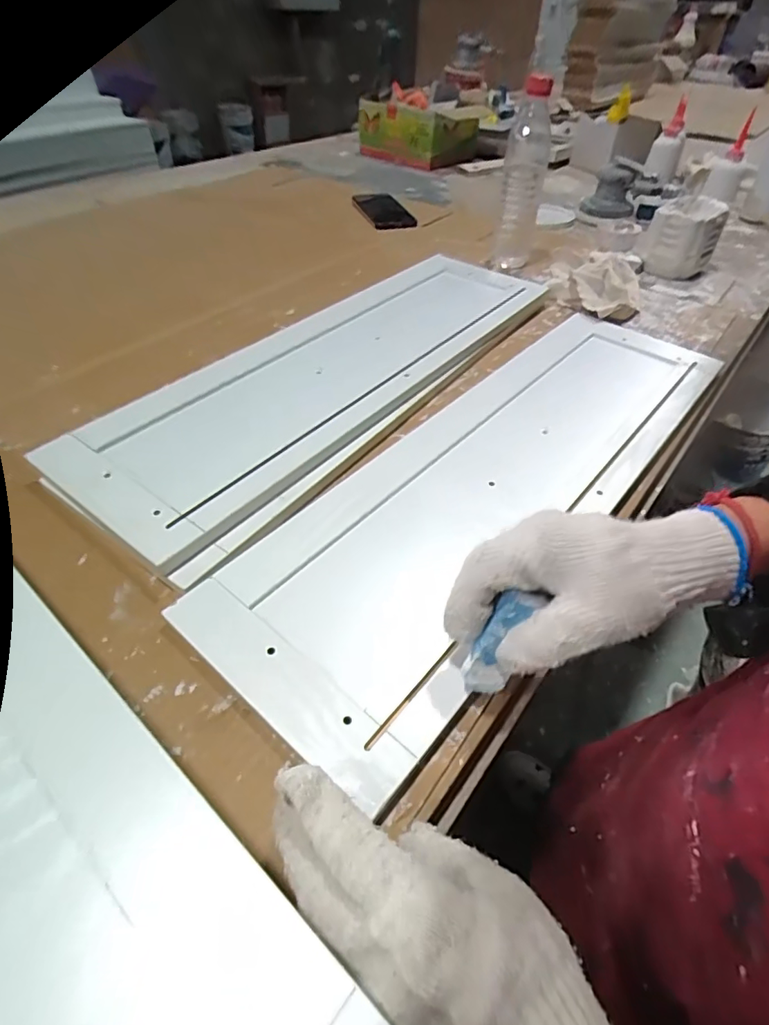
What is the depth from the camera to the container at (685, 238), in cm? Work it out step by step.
Edges: (701, 195), (667, 280)
Actual span across the view ≈ 13.5 cm
Apparent span = √((701 - 667)² + (280 - 195)²) = 92 px
Focal length ≈ 510 px
Depth = focal length · actual span / apparent span = 510 · 13.5 / 92 = 74.8 cm
